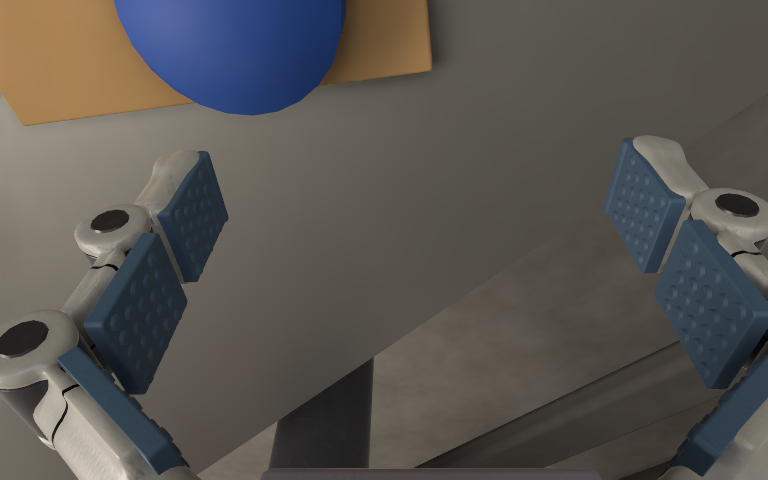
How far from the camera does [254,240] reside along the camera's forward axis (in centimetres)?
34.3

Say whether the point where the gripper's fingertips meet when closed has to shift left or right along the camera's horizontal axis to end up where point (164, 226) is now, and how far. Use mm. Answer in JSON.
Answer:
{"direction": "left", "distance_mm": 57}

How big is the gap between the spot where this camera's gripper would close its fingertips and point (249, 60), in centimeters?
11.0

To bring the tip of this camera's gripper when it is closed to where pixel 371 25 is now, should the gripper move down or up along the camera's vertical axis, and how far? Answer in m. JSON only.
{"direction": "up", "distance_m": 0.086}

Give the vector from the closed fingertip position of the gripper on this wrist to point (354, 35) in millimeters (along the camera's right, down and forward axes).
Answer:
(-22, -82, 108)

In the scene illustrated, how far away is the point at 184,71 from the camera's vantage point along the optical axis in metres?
0.22

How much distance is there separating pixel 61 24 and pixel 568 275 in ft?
4.42

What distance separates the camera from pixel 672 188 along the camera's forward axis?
0.11 meters

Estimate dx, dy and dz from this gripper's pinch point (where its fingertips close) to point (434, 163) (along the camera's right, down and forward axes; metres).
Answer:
(0.022, -0.028, 0.162)

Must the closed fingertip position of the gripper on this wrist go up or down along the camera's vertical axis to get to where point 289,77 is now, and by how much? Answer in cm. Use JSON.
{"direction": "up", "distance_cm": 5.4}

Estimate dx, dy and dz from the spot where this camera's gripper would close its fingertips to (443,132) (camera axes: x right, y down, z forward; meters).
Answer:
(0.026, -0.044, 0.149)

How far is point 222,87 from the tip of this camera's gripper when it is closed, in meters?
0.12

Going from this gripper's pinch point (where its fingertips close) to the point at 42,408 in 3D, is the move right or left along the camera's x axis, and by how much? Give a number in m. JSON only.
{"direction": "left", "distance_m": 0.064}

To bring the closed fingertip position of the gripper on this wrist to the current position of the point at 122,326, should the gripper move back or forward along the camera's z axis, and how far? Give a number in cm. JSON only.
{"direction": "back", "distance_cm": 4.5}

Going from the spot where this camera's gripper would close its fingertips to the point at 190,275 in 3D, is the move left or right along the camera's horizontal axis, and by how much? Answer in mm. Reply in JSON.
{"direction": "left", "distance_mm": 55}

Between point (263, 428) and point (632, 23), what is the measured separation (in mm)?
455

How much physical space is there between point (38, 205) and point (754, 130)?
1312 mm

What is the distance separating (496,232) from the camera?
1.094ft

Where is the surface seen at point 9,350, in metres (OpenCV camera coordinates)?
(-0.061, 0.018, 0.083)

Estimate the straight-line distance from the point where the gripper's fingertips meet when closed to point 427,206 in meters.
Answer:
0.18
